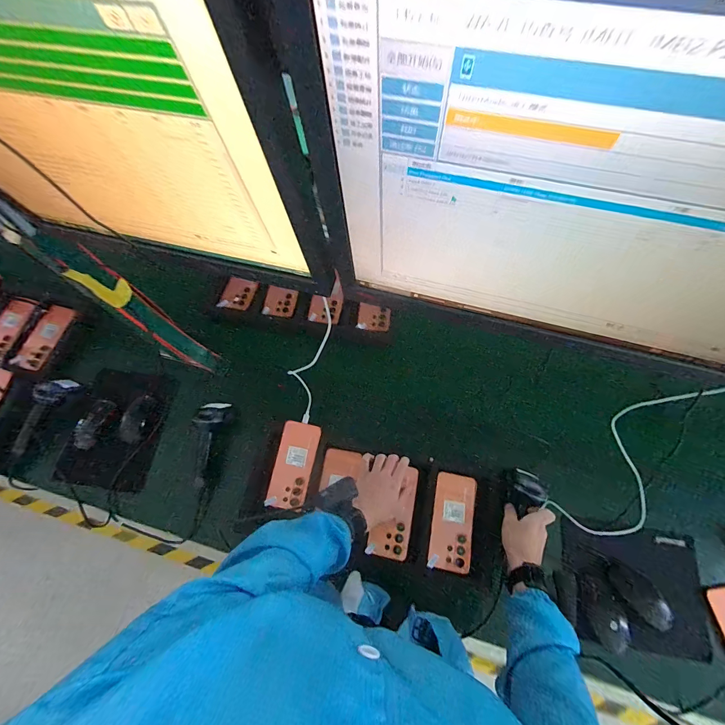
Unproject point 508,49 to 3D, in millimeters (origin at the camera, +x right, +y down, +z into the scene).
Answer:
(58, -124, 134)

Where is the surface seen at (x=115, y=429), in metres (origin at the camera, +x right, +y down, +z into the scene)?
(-0.534, 0.144, 0.735)

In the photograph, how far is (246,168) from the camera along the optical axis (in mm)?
240

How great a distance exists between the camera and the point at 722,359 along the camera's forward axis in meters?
0.28

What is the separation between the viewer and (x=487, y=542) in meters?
0.64

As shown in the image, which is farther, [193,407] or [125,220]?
[193,407]

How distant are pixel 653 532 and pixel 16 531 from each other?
215.9cm

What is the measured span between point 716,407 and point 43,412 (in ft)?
4.52

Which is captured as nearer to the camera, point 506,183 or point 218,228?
point 506,183

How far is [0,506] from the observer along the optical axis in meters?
1.39

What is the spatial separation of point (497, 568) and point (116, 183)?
2.504 ft

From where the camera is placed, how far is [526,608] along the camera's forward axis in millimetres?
456

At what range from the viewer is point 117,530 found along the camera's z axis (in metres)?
1.28

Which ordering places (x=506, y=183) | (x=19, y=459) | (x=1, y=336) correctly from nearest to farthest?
(x=506, y=183), (x=19, y=459), (x=1, y=336)

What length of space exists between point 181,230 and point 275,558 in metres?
0.39

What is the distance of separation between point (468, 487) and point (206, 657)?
1.732 ft

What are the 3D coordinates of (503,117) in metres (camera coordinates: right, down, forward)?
(0.067, -0.115, 0.160)

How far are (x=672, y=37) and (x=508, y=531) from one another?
2.043ft

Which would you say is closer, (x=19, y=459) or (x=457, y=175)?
(x=457, y=175)

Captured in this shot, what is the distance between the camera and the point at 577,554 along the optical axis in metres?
0.64

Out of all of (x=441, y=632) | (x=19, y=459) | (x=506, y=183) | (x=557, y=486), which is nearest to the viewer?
(x=506, y=183)

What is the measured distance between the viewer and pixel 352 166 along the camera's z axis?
21.0 cm

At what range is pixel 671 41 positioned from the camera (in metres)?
0.12
